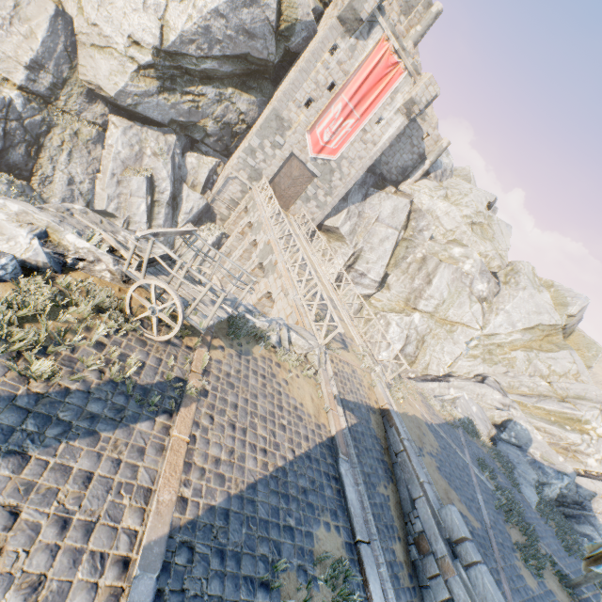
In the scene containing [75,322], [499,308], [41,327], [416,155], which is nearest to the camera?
[41,327]

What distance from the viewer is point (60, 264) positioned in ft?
18.5

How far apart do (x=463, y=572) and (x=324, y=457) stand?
451 centimetres

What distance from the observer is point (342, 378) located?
432 inches

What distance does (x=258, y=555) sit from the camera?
14.5 feet

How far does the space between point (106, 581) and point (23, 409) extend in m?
2.21

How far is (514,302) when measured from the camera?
1053 inches

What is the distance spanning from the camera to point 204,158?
23.7 m

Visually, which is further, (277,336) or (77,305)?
(277,336)

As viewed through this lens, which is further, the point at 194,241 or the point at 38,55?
the point at 38,55

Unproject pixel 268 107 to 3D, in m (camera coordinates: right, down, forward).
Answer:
(-2.42, -14.44, 22.48)

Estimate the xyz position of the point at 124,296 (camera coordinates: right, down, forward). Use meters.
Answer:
(-3.59, -0.09, 6.12)

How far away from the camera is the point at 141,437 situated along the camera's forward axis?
4473 millimetres

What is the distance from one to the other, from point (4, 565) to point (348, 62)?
89.1ft

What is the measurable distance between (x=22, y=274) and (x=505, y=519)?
1672cm

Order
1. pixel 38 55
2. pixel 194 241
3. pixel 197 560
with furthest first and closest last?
pixel 38 55 > pixel 194 241 > pixel 197 560

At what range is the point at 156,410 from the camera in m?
4.95

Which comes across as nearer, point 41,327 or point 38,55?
point 41,327

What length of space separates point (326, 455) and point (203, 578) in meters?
3.78

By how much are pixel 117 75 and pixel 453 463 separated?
89.2 ft

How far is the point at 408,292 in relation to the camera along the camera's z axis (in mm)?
28891

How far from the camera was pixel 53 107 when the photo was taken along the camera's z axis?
57.7 ft

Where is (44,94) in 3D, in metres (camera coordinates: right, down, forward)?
(-14.66, -11.81, 17.22)
